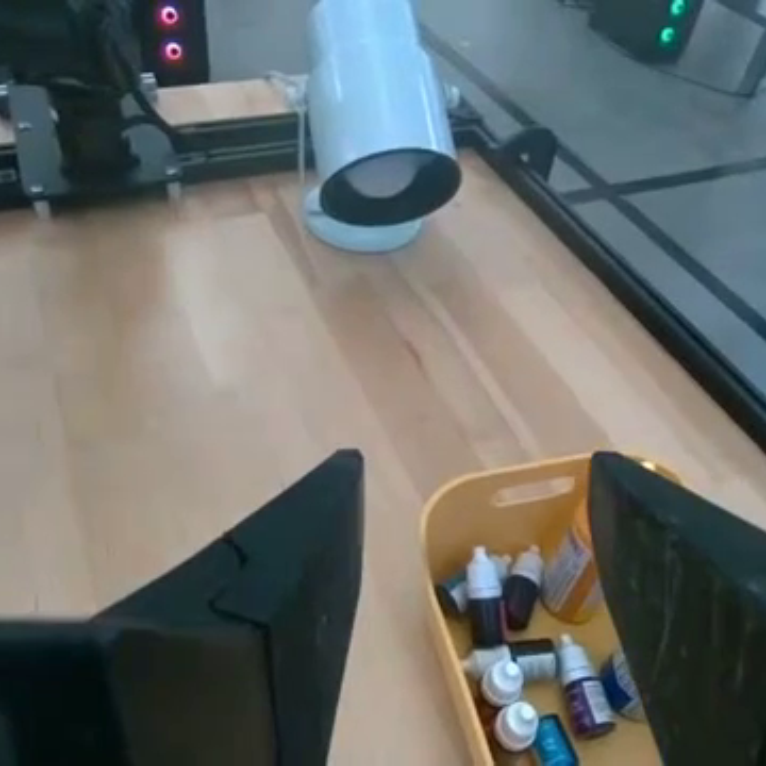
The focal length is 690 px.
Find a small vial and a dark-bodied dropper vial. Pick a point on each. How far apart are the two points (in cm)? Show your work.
Small vial: pixel (524, 577), depth ≈ 36.9 cm
Dark-bodied dropper vial: pixel (481, 573), depth ≈ 34.9 cm
Gap across the image ≈ 2.6 cm
Depth gap = 36.9 - 34.9 = 2.0 cm
Distance = √(gap across the image² + depth gap²) = √(2.6² + 2.0²) = 3.3 cm
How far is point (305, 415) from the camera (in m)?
0.45
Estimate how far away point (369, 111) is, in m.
0.47
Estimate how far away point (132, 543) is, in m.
0.38
